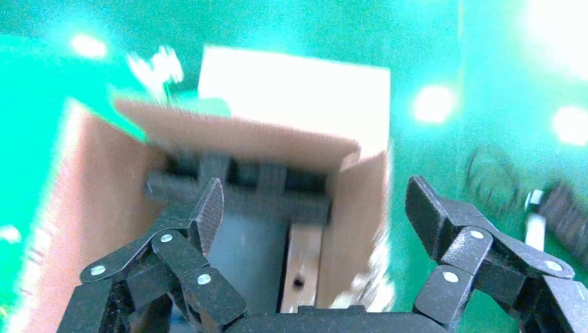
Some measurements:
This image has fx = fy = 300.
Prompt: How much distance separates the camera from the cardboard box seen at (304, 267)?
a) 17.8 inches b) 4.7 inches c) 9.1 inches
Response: a) 17.8 inches

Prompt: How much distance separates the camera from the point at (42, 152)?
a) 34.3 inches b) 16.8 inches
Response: b) 16.8 inches

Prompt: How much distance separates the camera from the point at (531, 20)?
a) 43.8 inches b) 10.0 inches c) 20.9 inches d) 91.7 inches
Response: c) 20.9 inches

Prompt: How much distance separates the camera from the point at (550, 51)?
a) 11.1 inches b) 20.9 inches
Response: b) 20.9 inches

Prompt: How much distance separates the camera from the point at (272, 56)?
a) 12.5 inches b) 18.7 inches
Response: b) 18.7 inches

